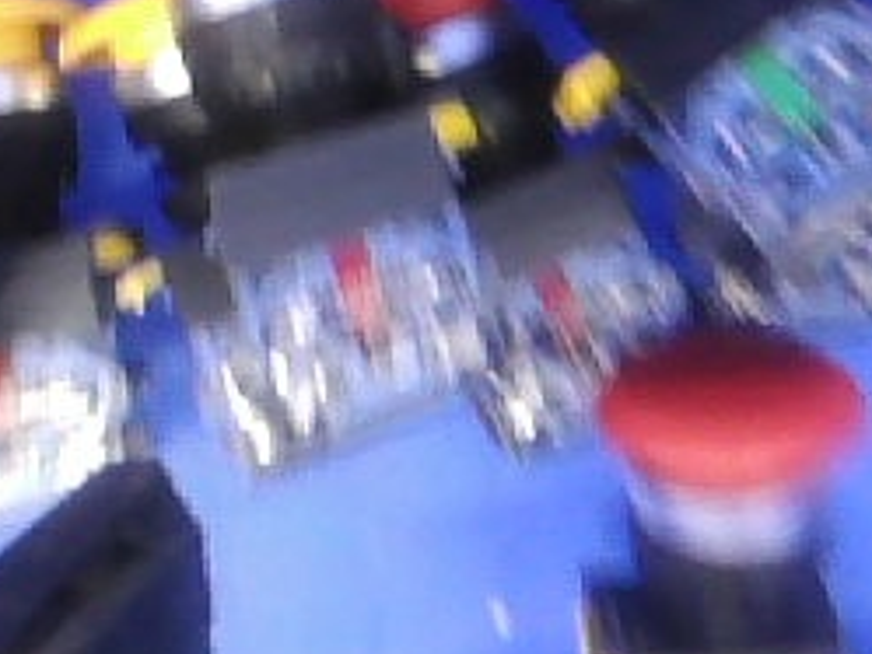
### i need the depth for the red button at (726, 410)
236 millimeters

